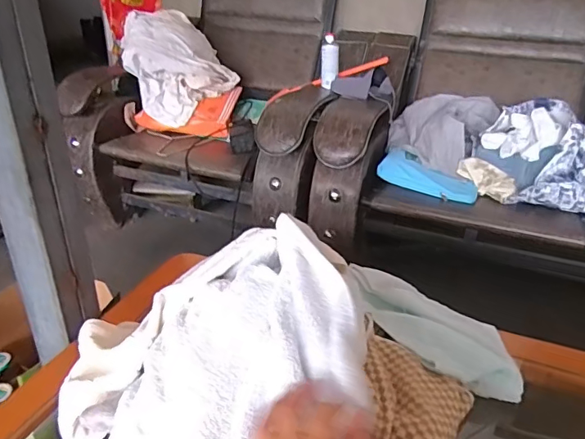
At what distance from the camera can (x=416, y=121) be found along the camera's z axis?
146.3 cm

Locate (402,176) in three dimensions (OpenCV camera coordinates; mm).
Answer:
(293, -115, 1310)

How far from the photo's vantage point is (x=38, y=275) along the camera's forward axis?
0.741m

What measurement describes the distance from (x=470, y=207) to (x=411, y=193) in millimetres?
148

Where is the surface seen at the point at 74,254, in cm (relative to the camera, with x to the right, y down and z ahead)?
(-33.4, 5.3, 75.2)

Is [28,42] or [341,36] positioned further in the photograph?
[341,36]

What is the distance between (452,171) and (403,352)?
0.811 metres

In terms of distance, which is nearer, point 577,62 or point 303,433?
point 303,433

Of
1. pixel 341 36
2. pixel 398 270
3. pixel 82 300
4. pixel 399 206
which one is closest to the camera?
pixel 82 300

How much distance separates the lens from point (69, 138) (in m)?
1.510

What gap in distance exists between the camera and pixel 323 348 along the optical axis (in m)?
0.468

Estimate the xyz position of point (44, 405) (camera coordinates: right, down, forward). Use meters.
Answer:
(-0.318, 0.239, 0.631)

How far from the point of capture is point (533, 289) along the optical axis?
1656mm

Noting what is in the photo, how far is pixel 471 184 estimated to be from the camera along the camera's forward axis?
1.305m

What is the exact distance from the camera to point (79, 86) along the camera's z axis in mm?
1487

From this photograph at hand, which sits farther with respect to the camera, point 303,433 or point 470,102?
point 470,102

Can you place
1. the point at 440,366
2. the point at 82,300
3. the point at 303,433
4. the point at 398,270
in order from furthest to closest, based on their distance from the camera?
the point at 398,270
the point at 82,300
the point at 440,366
the point at 303,433

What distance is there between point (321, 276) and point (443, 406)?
21.7 cm

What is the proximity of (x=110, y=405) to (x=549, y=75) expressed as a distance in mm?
1528

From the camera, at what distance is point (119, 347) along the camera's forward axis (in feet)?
1.927

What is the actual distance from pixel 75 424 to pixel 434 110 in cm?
127.1

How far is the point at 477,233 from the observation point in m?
1.254

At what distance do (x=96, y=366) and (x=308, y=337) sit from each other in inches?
11.35
